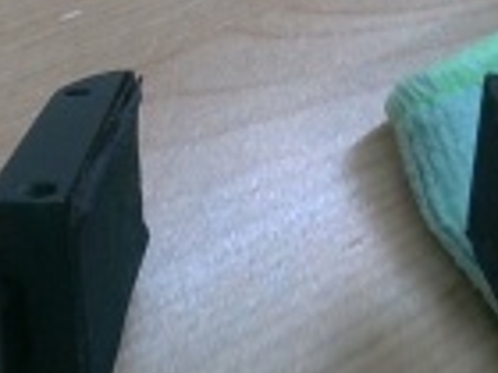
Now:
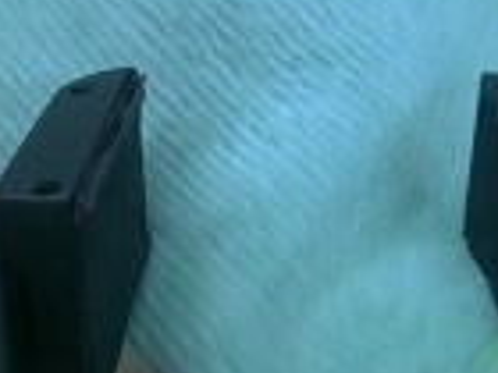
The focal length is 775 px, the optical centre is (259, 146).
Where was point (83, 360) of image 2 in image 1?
on the gripper
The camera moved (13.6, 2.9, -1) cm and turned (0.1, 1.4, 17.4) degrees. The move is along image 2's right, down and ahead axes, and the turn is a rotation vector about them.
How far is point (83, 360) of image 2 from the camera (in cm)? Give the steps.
Same point in image 1: it moves with the camera, so can't triangulate
Depth ≈ 7.4 cm
